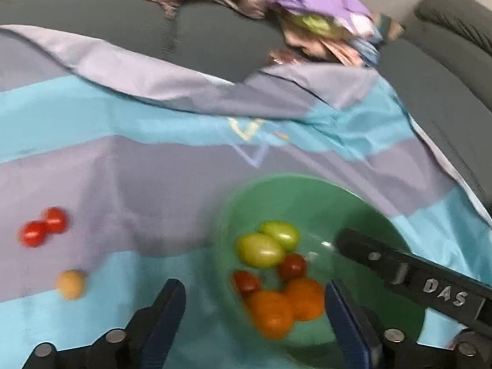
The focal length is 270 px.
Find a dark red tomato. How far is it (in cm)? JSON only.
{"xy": [294, 267], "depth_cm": 26.2}
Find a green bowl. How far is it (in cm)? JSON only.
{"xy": [316, 206], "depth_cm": 30.3}
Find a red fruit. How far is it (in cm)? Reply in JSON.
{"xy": [32, 233], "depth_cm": 19.4}
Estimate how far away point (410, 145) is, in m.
0.562
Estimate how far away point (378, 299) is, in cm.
27.1
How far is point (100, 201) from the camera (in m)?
0.241
